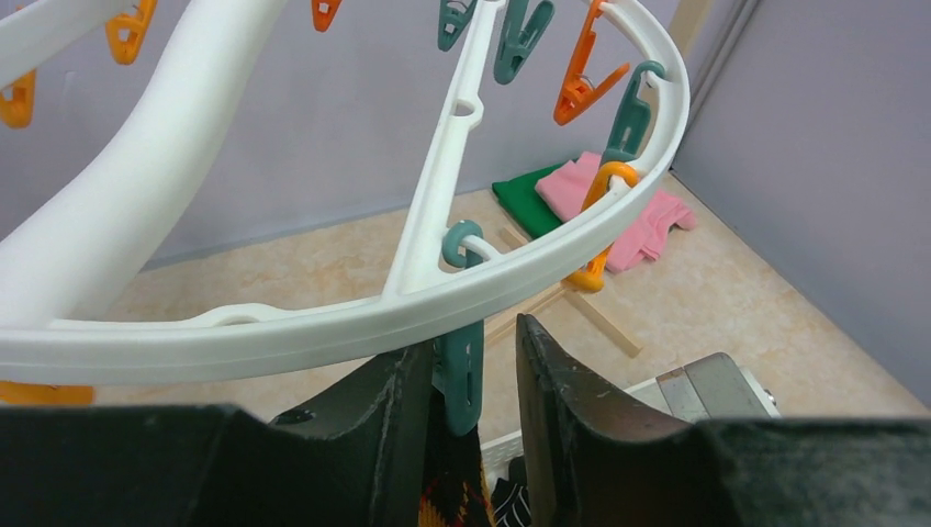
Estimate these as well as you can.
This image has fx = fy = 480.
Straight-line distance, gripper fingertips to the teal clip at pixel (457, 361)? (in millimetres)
Roughly 29mm.
